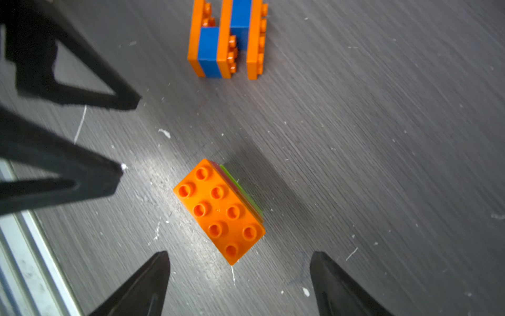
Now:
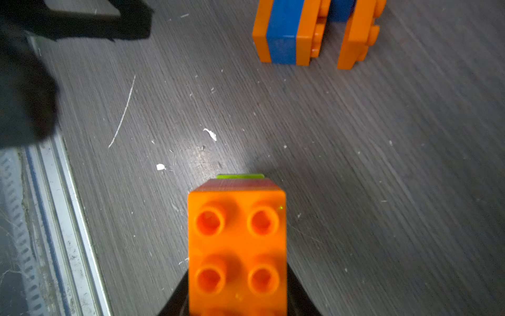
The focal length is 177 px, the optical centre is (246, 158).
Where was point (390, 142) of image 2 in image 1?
[285, 122]
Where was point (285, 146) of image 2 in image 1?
[222, 134]
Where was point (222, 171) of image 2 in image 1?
[177, 159]
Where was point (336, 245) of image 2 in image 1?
[263, 194]
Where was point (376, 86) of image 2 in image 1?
[273, 89]
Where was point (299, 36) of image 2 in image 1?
[218, 60]
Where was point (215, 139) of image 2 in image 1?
[169, 136]
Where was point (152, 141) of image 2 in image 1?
[112, 146]
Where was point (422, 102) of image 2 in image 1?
[298, 96]
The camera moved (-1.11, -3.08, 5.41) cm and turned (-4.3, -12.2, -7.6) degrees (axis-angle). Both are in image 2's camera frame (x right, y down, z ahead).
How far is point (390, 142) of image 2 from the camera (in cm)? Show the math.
In image 1: (285, 122)
Lens distortion: small
Without the rotation = (285, 122) rotated by (4.3, 12.2, 7.6) degrees = (334, 113)
Shift in x = 334 − 390 = -56 px
Pixels from centre = 334 − 246 = 88 px
Depth = (focal length × move right − pixels from centre × move ahead) / shift = (177 × (-1.11) − 88 × 5.41) / (-56) = (-196.47 − 476.08) / (-56) = -672.55 / (-56) = 12.0 cm
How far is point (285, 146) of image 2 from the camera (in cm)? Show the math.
In image 1: (222, 134)
Lens distortion: small
Without the rotation = (222, 134) rotated by (4.3, 12.2, 7.6) degrees = (264, 120)
Shift in y = 120 − 146 = -26 px
Pixels from centre = 120 − 158 = -38 px
Depth = (focal length × move down − pixels from centre × move ahead) / shift = (177 × (-3.08) − (-38) × 5.41) / (-26) = (-545.16 − (-205.58)) / (-26) = -339.58 / (-26) = 13.1 cm
